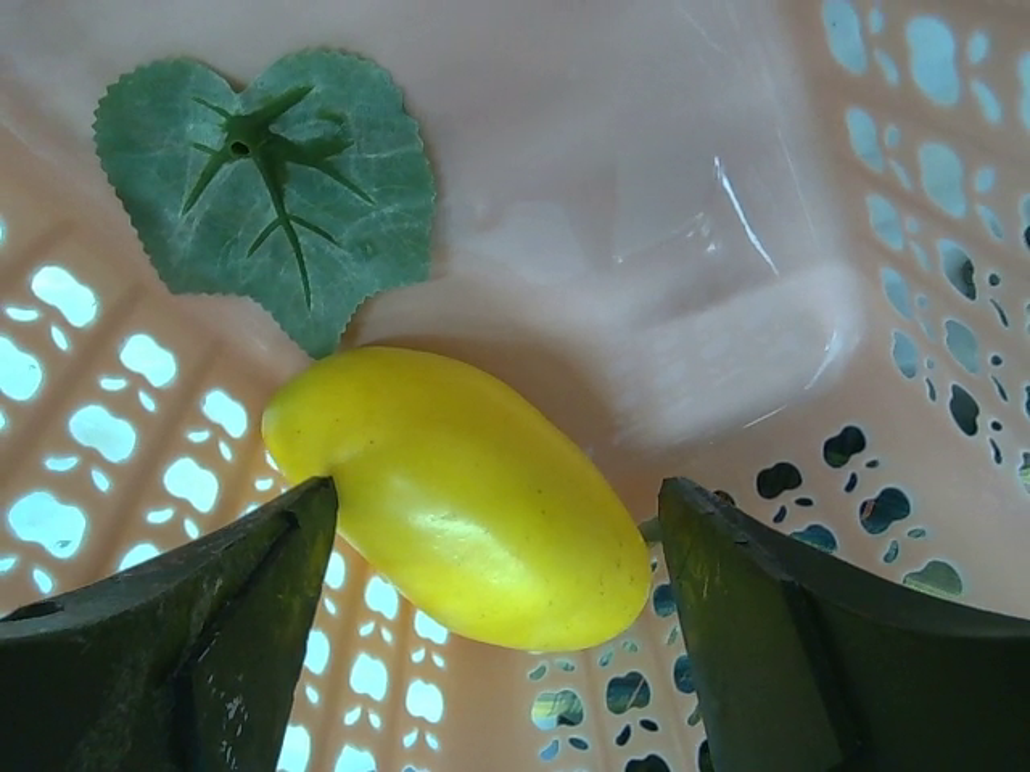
Query: Determine whether the yellow fruit is narrower than 0.03 m. Format: JSON
Result: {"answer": false}
Query: How big is the yellow fruit along its longest side, in m? Format: JSON
Result: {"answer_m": 0.100}
Query: How far is the yellow fruit from me, looking through this camera, in m? Format: JSON
Result: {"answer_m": 0.144}
